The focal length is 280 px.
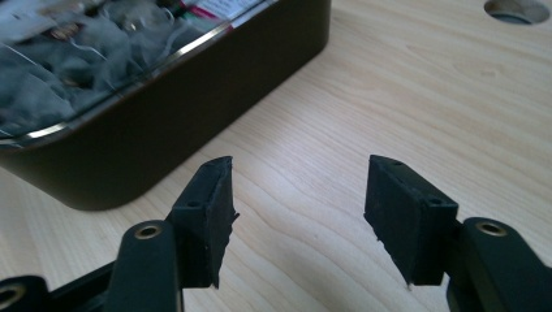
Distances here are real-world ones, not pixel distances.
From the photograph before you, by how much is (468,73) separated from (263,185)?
174 millimetres

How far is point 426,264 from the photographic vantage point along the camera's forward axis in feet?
0.238

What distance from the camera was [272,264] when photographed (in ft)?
0.468

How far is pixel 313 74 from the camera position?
0.732 ft

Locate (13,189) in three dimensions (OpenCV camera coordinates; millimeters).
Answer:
(-173, 22, 185)

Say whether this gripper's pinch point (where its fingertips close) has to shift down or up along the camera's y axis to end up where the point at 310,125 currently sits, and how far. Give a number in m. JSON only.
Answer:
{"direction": "up", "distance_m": 0.027}

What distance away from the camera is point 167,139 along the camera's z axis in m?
0.162

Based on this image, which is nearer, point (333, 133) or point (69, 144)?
point (69, 144)

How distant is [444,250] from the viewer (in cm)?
7.1

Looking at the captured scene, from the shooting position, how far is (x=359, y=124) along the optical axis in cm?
19.0

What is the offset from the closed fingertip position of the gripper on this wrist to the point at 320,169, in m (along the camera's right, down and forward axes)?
(0.019, 0.002, 0.060)

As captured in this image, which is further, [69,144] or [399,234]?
[69,144]

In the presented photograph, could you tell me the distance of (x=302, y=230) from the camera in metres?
0.151

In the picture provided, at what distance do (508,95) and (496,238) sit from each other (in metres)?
0.183

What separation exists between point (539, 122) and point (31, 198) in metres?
0.326

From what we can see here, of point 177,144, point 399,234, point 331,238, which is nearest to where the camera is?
point 399,234

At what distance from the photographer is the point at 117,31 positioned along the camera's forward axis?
18.0cm

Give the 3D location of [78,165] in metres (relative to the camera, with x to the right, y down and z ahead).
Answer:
(-0.095, 0.005, 0.135)

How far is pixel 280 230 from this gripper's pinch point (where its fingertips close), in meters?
0.053

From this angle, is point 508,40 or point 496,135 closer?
point 496,135

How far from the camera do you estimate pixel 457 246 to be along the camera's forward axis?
0.220 ft

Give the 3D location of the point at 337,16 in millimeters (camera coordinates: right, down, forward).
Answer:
(59, -133, 268)

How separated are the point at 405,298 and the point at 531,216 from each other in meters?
0.082

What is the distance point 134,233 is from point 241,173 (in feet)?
0.366

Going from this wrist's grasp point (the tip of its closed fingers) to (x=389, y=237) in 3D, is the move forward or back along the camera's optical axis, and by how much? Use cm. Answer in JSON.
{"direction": "back", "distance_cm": 2.7}

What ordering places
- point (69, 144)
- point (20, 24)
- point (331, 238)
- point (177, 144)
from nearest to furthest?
point (69, 144), point (331, 238), point (177, 144), point (20, 24)
